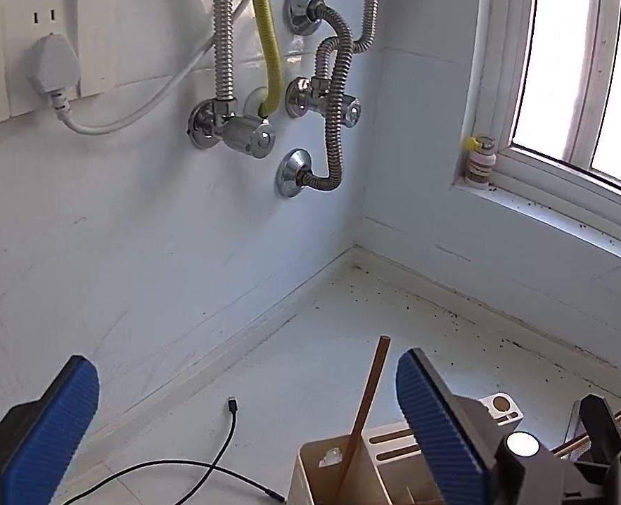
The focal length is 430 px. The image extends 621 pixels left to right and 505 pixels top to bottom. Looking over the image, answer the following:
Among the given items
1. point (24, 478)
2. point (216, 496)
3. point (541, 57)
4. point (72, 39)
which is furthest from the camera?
point (541, 57)

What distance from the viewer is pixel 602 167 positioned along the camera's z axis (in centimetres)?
58.8

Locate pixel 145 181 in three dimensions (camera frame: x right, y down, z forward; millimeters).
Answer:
(-141, -62, 351)

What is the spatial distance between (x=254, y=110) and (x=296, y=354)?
349 millimetres

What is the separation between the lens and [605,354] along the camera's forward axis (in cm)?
57.6

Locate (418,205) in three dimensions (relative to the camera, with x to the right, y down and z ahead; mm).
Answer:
(175, -74, 685)

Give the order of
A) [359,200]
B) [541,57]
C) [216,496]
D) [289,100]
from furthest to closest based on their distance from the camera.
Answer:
[359,200]
[541,57]
[289,100]
[216,496]

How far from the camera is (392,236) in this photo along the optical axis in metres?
0.74

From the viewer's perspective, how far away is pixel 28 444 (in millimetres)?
67

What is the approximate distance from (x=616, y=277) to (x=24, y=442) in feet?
2.26

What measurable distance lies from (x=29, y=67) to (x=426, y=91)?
52.9 centimetres

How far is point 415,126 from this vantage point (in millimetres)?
628

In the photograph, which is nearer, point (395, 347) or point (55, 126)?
point (55, 126)

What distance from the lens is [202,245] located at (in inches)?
17.63

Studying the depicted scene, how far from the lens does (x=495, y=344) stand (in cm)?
65.1

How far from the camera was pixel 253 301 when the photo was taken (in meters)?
0.58

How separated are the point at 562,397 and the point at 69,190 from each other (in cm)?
69.0

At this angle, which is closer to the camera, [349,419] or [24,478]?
[24,478]

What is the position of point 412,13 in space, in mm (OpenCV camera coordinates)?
(157, -339, 545)

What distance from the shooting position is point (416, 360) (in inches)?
4.27

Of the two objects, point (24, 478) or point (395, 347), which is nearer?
point (24, 478)

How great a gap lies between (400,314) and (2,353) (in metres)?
0.57

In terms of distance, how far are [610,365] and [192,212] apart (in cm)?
67.1
